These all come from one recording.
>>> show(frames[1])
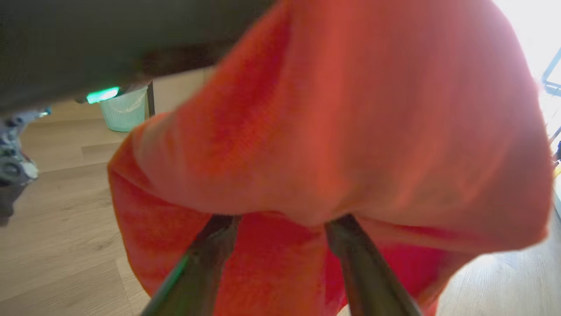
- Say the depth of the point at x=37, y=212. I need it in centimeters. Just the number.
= 64.1
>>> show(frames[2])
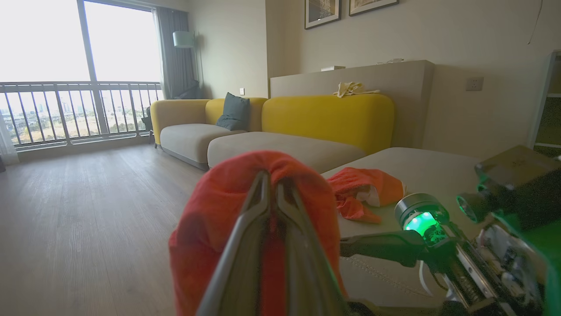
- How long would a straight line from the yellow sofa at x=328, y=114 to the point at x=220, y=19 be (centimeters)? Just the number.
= 208.4
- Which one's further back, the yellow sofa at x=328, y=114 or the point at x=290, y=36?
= point at x=290, y=36
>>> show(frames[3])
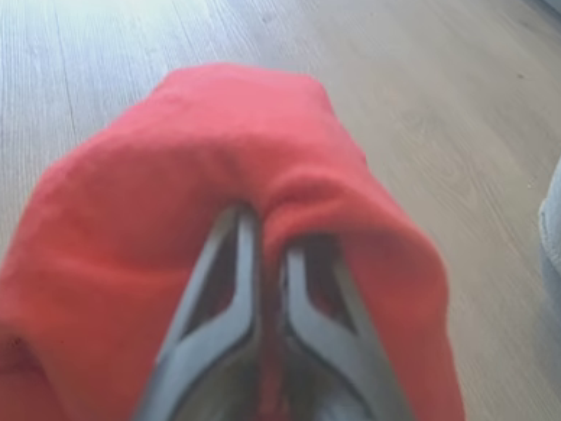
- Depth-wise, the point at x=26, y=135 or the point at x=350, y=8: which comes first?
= point at x=26, y=135
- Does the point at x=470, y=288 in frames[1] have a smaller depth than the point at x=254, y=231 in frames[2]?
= Nope
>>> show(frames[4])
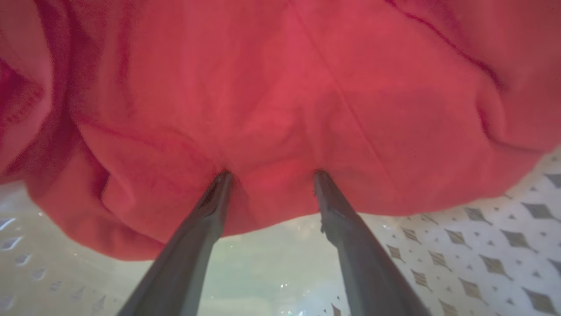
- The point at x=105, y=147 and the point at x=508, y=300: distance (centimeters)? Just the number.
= 16.7
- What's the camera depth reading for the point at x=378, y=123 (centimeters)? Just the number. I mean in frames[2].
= 127.2
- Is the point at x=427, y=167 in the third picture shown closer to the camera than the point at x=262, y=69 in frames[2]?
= Yep
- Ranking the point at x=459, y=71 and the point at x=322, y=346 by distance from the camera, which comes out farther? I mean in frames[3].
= point at x=459, y=71
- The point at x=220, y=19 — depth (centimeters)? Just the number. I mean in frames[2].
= 260.5
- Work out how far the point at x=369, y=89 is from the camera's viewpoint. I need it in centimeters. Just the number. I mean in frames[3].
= 95.7
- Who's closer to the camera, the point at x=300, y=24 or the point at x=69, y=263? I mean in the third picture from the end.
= point at x=69, y=263
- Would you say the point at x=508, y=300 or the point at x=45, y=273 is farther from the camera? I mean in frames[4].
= point at x=45, y=273
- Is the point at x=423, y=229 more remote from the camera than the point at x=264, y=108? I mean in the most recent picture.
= Yep
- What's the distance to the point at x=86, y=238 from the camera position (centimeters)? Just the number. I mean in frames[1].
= 61.6
